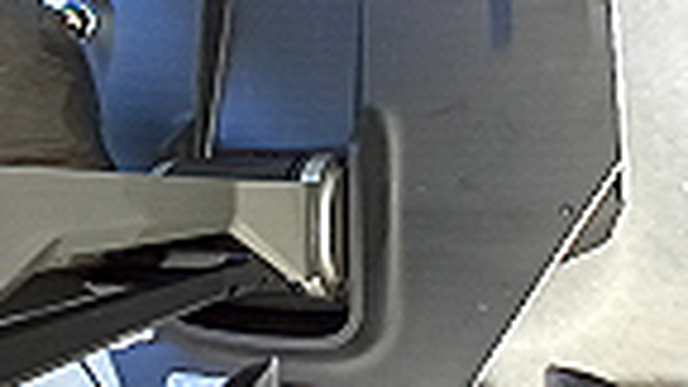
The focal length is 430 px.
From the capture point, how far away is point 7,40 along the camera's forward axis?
0.983 feet

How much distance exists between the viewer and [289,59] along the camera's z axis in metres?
0.477

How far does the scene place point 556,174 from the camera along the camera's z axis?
0.354m

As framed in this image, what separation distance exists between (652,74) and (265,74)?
0.528 meters

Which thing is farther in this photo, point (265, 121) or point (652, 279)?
point (652, 279)

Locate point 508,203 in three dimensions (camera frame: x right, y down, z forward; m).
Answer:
(0.139, 0.008, 0.361)

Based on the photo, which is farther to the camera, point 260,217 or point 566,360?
point 566,360

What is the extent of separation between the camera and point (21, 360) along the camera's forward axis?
15.5 centimetres

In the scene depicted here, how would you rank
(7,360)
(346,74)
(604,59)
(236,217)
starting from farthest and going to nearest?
(346,74) → (604,59) → (236,217) → (7,360)

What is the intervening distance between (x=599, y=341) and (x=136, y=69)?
0.720 meters

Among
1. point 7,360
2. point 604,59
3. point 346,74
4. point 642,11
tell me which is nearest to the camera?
point 7,360

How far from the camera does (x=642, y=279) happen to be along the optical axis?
598 mm

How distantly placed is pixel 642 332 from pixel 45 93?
0.747 meters

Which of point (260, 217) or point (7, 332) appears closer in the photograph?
point (7, 332)

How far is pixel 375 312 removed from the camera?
37.8 centimetres

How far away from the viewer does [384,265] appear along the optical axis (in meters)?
0.381

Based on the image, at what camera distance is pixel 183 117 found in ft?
1.581

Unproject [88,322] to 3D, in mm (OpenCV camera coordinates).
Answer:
(-102, 52, 178)

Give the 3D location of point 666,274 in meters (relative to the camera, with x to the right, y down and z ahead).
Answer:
(0.448, 0.113, 0.588)

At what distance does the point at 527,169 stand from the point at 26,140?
38.1cm

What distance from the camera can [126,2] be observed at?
520 mm

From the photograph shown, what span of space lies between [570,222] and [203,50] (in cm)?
41.4

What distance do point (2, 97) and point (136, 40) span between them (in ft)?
0.809
